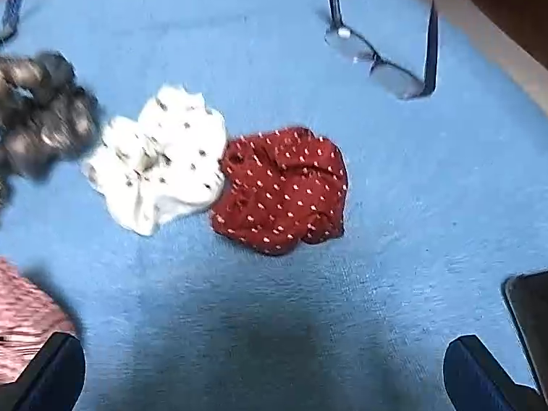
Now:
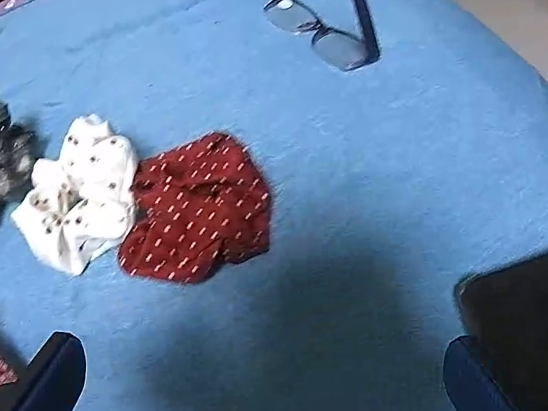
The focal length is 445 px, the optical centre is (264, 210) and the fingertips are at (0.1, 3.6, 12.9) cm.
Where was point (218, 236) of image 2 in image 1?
[314, 210]
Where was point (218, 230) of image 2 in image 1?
[314, 205]
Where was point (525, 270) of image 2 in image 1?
out of view
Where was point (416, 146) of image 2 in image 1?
[466, 169]
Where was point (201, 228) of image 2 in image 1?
[298, 202]
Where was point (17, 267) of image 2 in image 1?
[69, 222]
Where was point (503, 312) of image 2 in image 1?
[539, 310]
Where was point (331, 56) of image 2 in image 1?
[389, 85]
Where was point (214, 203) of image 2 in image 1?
[308, 182]
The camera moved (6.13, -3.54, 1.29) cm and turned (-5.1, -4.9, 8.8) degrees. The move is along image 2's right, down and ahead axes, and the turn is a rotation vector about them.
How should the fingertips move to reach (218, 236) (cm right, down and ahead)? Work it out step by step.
Same point in image 1: (314, 210)
Lens distortion: small
Corrected for the turn = (314, 210) rotated by (5.1, 4.9, -8.8) degrees = (350, 159)
Parallax in x = 350 - 218 = 132 px
Pixels from centre = 350 - 264 = 86 px
Depth = (focal length × move right - pixels from centre × move ahead) / parallax = (445 × 6.13 - 86 × 1.29) / 132 = (2727.85 - 110.94) / 132 = 2616.91 / 132 = 19.8 cm
Right of the camera = (x - centre x) × depth / focal length = (218 - 264) × 19.8 / 445 = -2.0 cm
Down from the camera = (y - centre y) × depth / focal length = (236 - 210) × 19.8 / 445 = 1.2 cm
From the fingertips = (right, down, depth) - fingertips = (-2.0, 1.2, 19.8) - (0.1, 3.6, 12.9) = (-2.1, -2.4, 6.9) cm
Would closing now pinch that exact spot? no
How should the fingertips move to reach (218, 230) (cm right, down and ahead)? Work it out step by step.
Same point in image 1: (314, 205)
Lens distortion: small
Corrected for the turn = (314, 205) rotated by (5.1, 4.9, -8.8) degrees = (349, 154)
Parallax in x = 349 - 218 = 131 px
Pixels from centre = 349 - 264 = 85 px
Depth = (focal length × move right - pixels from centre × move ahead) / parallax = (445 × 6.13 - 85 × 1.29) / 131 = (2727.85 - 109.65) / 131 = 2618.2 / 131 = 20.0 cm
Right of the camera = (x - centre x) × depth / focal length = (218 - 264) × 20.0 / 445 = -2.1 cm
Down from the camera = (y - centre y) × depth / focal length = (230 - 210) × 20.0 / 445 = 0.9 cm
From the fingertips = (right, down, depth) - fingertips = (-2.1, 0.9, 20.0) - (0.1, 3.6, 12.9) = (-2.2, -2.7, 7.1) cm
Would closing now pinch that exact spot? no
